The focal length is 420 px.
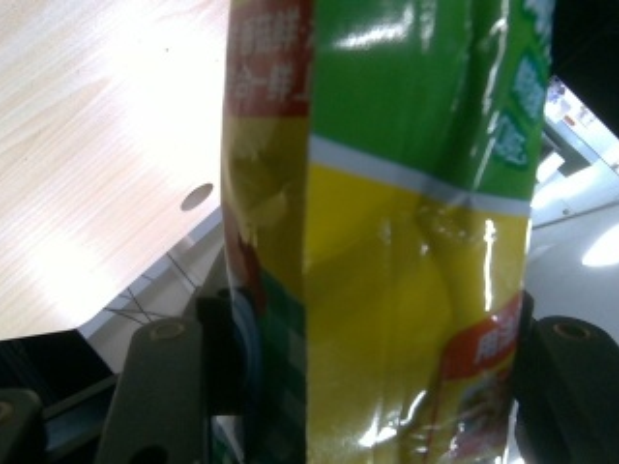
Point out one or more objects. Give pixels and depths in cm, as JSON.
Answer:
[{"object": "bag", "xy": [380, 232], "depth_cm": 6.1}]

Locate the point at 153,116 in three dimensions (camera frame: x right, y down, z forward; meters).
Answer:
(-0.131, -0.097, 0.353)

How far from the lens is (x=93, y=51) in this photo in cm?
25.3

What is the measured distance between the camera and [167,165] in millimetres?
444

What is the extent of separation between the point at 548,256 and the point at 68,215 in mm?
3620

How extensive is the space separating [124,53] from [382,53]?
26.9cm

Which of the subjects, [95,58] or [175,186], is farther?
[175,186]

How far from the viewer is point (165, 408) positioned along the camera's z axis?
57 millimetres

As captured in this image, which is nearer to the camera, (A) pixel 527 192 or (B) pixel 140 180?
(A) pixel 527 192

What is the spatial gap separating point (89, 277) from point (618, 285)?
3.375m

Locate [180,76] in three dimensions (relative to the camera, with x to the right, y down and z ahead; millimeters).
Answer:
(-102, -124, 332)

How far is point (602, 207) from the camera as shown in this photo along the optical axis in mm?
3212

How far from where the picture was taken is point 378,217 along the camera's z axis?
60 mm

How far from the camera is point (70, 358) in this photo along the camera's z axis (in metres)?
1.511

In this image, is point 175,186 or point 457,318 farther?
point 175,186

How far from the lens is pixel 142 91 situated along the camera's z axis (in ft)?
1.036

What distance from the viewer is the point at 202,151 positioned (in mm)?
474
